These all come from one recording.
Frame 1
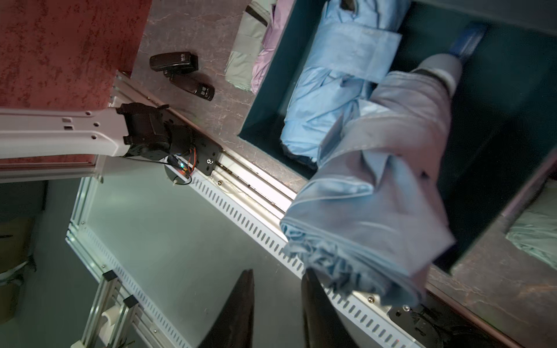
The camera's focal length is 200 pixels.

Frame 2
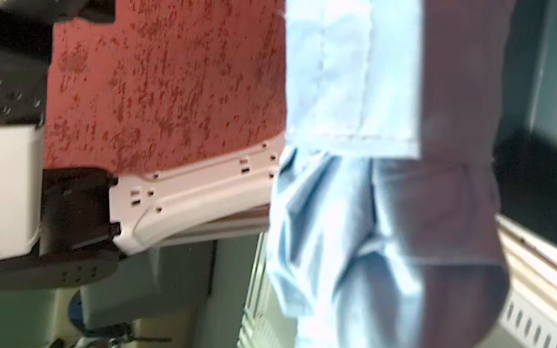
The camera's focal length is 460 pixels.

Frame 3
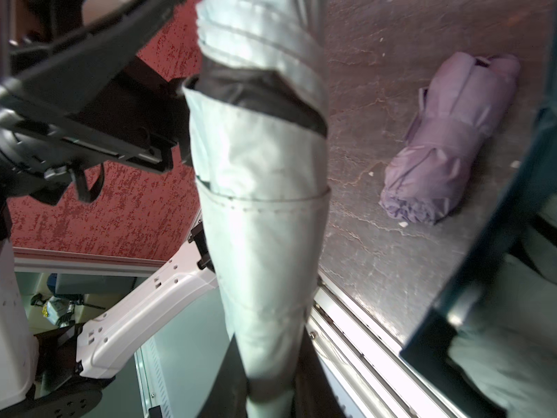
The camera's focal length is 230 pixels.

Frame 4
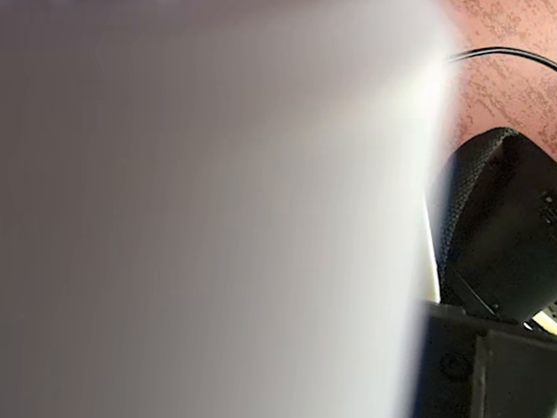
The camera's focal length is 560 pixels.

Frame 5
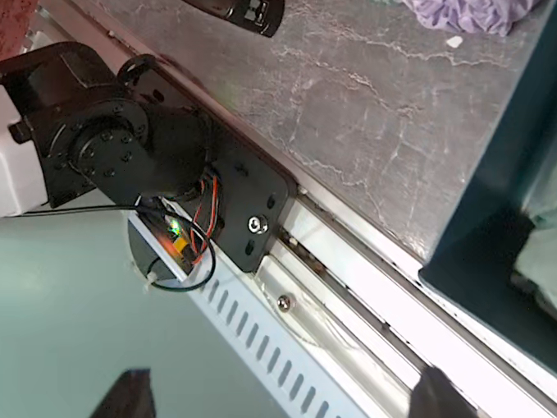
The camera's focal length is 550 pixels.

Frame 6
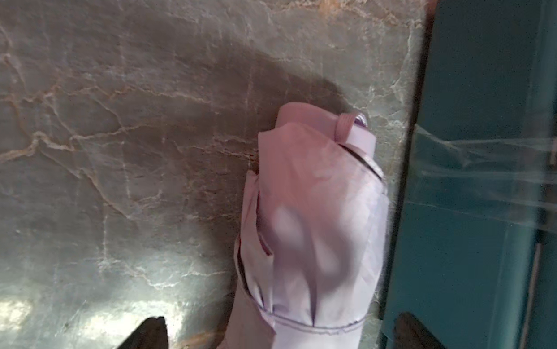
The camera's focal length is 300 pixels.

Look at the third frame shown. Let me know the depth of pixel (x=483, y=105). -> 230 mm
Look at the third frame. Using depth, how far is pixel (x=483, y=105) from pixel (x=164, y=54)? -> 517 mm
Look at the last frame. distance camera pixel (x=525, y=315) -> 130 mm
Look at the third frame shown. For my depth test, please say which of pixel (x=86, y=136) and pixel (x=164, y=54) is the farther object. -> pixel (x=164, y=54)
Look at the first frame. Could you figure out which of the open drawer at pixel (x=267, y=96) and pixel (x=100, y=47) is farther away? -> pixel (x=100, y=47)
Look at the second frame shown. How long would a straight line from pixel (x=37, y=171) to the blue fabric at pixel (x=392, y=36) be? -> 356 mm
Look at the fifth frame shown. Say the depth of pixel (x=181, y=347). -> 446 mm
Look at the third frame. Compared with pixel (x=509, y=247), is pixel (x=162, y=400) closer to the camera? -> no
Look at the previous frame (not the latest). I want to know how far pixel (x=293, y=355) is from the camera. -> 383 mm
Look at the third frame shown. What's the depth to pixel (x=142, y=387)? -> 637 mm
